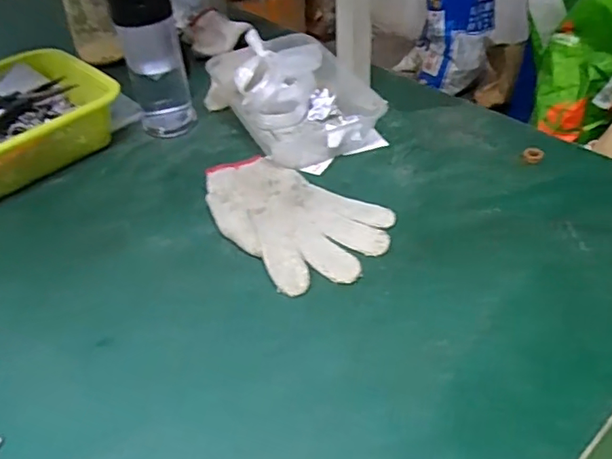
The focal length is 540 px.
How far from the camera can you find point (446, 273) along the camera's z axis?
0.474 meters

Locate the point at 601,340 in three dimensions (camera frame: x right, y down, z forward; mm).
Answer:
(225, 84, 414)

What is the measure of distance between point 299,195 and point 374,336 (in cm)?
18.1

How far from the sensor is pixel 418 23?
2318 mm

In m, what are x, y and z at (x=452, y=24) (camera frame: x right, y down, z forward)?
(0.522, -0.731, 1.946)

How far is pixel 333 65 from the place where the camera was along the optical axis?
68.9cm

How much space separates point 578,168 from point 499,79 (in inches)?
60.53

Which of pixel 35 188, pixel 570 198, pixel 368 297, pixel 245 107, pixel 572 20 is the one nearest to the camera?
pixel 368 297

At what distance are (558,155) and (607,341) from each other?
0.249 m

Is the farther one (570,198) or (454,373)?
(570,198)

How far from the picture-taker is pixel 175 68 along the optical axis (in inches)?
25.41

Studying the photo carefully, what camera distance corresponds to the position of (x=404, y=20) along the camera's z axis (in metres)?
2.298

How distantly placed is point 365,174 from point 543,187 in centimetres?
18.1

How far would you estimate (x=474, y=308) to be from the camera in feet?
1.464

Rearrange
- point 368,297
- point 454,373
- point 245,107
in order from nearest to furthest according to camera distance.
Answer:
point 454,373 < point 368,297 < point 245,107

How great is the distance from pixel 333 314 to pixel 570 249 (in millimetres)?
225

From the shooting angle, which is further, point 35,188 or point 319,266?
point 35,188

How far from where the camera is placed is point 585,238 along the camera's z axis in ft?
1.639

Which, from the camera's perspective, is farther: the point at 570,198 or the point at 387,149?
the point at 387,149

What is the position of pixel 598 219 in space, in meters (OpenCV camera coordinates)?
(0.277, -0.009, 0.517)

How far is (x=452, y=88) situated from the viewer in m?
2.065

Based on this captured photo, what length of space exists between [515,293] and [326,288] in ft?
0.518

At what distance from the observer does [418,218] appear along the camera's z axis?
1.724 ft
